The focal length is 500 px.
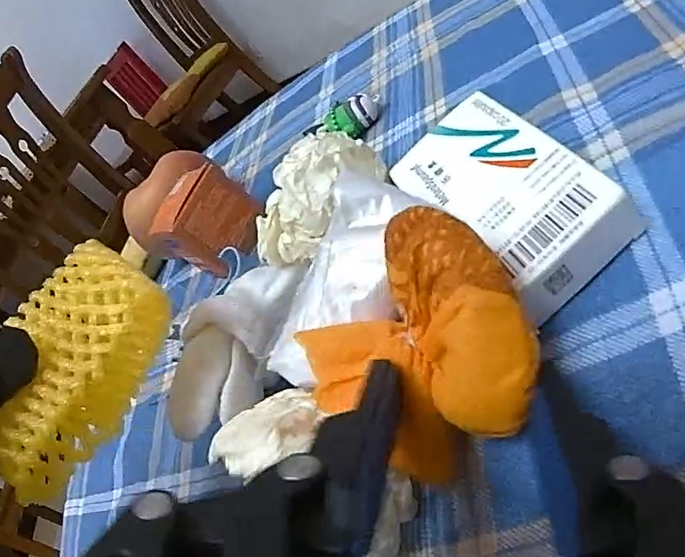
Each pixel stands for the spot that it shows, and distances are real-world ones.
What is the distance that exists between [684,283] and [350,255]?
3.61 inches

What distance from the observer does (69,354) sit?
0.463 feet

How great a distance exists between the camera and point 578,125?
16.1cm

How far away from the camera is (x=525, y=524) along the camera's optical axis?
0.107 m

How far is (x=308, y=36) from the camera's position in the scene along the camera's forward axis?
1657 millimetres

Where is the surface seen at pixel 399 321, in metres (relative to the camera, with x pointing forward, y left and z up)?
(0.129, -0.015, -0.011)

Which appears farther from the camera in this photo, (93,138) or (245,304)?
(93,138)

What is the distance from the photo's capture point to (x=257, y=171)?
0.342 m

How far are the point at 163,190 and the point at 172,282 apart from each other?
0.244 ft

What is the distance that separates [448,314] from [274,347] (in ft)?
0.246

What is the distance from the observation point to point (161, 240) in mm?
278

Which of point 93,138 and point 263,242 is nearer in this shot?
point 263,242

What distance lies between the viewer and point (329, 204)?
0.167 metres

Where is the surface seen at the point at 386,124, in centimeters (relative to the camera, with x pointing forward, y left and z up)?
(25.6, -2.1, 8.1)

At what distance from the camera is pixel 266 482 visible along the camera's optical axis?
0.079 meters

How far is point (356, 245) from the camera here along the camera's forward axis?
139 millimetres

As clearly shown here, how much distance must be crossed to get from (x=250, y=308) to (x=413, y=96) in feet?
0.486

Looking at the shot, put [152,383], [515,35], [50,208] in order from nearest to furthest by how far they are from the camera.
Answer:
[515,35]
[152,383]
[50,208]

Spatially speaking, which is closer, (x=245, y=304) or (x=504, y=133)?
(x=504, y=133)

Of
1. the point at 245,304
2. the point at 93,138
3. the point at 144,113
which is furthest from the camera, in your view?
the point at 144,113

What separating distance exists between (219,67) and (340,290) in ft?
5.653

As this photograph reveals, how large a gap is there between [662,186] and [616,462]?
0.094 metres

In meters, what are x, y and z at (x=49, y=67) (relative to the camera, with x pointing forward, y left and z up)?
(2.601, 1.966, 1.252)
